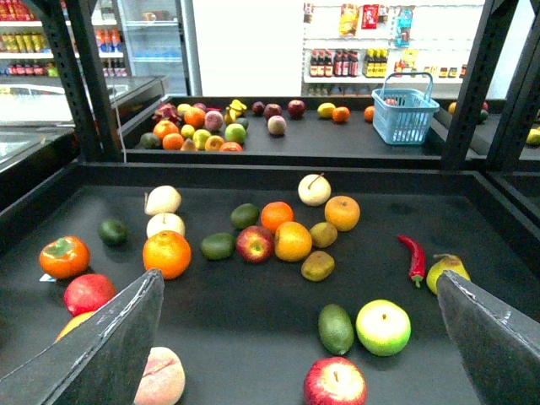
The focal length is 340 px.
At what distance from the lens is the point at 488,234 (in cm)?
80.4

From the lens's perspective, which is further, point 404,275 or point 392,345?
point 404,275

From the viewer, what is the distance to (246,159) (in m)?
1.085

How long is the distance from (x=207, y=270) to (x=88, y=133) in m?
0.601

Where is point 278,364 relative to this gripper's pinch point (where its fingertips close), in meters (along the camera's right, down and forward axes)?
(0.006, 0.224, 0.421)

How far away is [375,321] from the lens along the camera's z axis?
516mm

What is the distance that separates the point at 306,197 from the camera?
2.974ft

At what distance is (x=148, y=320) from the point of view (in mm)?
90

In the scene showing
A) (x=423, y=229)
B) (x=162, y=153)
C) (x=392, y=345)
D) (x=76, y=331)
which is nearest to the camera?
(x=76, y=331)

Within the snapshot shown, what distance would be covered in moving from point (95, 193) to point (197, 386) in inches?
27.67

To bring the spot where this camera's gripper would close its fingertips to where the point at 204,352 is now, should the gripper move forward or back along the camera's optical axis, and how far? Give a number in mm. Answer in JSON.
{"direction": "forward", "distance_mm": 441}

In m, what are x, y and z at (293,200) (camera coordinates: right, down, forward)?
(0.065, -0.018, 0.950)

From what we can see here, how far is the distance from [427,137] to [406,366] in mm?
1091

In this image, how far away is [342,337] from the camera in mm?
514

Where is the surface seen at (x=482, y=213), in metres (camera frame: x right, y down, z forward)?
(0.556, 0.019, 0.875)

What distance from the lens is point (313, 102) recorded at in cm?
184.0

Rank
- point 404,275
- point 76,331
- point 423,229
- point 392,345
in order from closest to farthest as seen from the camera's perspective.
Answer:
point 76,331
point 392,345
point 404,275
point 423,229

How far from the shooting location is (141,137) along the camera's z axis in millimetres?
1289

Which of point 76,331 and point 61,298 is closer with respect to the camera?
point 76,331

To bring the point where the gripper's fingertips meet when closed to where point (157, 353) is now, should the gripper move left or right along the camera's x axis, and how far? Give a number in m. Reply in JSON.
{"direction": "left", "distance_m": 0.163}

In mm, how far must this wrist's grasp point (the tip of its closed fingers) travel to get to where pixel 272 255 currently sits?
645

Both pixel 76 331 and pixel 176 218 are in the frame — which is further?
pixel 176 218

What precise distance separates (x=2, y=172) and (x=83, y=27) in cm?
42.5

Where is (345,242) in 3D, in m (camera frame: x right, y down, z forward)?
(0.174, 0.083, 0.779)

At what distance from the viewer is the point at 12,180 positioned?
805mm

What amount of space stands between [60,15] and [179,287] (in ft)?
2.491

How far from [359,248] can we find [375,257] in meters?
0.044
